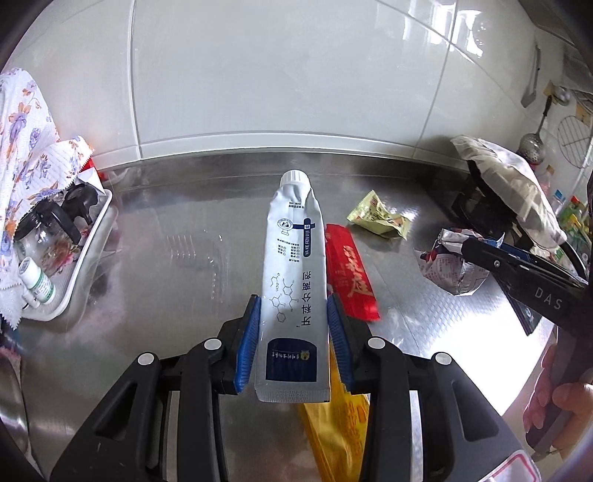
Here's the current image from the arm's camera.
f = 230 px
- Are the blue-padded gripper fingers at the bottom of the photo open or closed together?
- The gripper is open, with its two blue-padded fingers apart.
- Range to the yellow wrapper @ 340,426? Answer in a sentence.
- From where the picture was taken, the yellow wrapper @ 340,426 is about 14.5 cm away.
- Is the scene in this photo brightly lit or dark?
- Bright
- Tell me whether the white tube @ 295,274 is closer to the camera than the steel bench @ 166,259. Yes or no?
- Yes.
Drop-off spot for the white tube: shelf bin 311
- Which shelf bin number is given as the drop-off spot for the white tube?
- The white tube should go to shelf bin 311.
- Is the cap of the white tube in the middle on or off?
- Cap on
